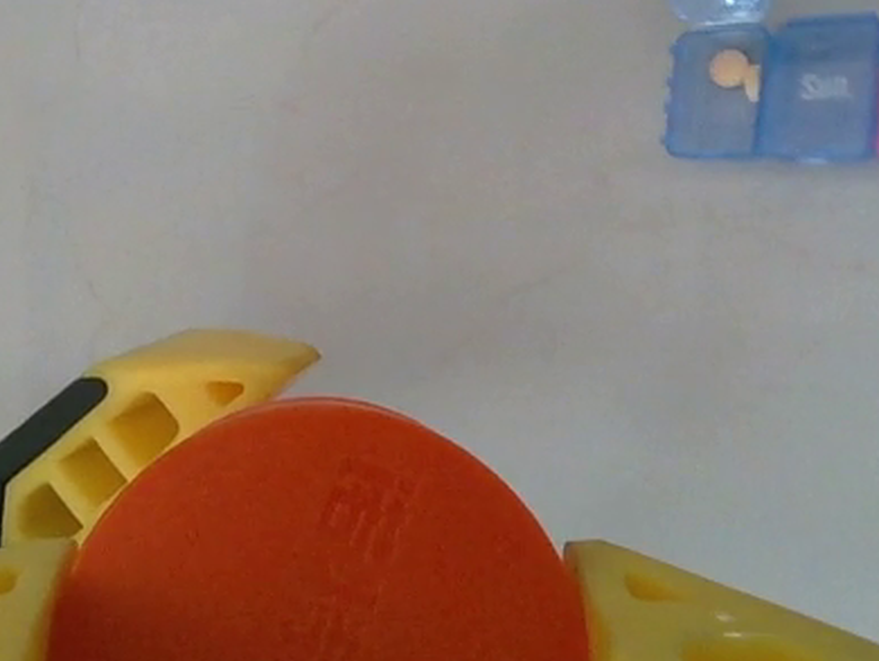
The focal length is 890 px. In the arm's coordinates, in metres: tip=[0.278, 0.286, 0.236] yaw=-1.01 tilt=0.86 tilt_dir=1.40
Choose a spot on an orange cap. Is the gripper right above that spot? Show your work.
Orange cap: at (314, 619)
Where the gripper would land: (325, 592)
Error right in the picture ≈ 0.011 m
Error up in the picture ≈ 0.003 m
Picture right, in the arm's axes = (cos(yaw), sin(yaw)) = (cos(-1.01), sin(-1.01)) = (0.532, -0.847)
Picture up, in the arm's axes = (-sin(yaw), cos(yaw)) = (0.847, 0.532)
Move = error right × picture right + error up × picture up = 0.011 × (0.532, -0.847) + 0.003 × (0.847, 0.532) = (0.008, -0.008) m
Target = tip + move = (0.278, 0.286) + (0.008, -0.008) = (0.286, 0.278) m
Distance to move = √(0.008² + (-0.008)²) = 0.011 m
Lined up (within 0.02 m)? 0.011 < 0.02, so yes
